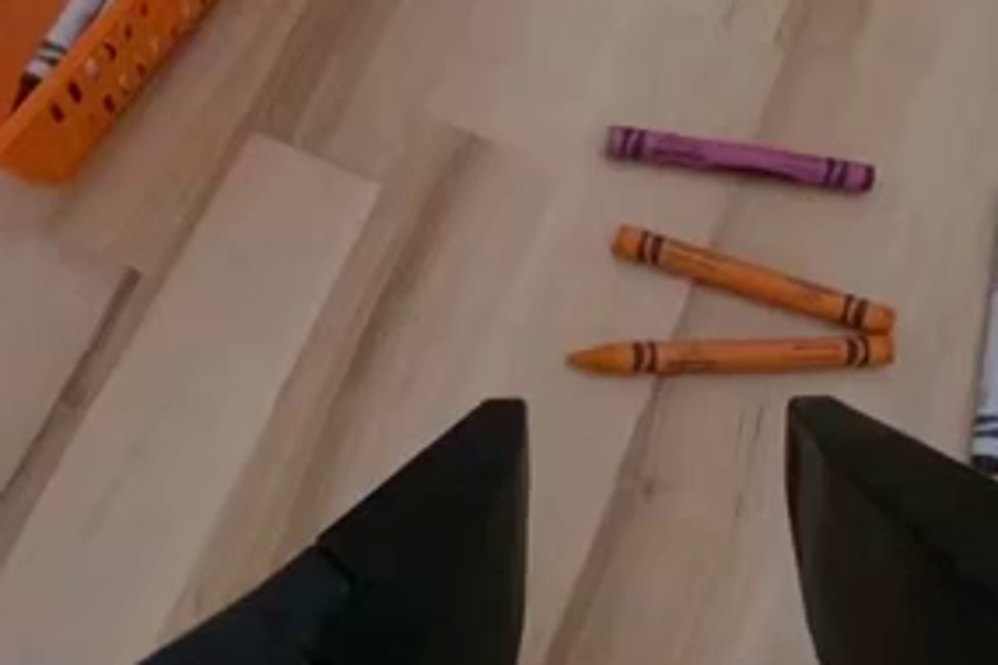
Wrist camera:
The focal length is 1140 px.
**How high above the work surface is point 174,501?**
0.000 m.

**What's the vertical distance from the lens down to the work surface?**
0.309 m.

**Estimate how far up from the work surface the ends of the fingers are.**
0.200 m.

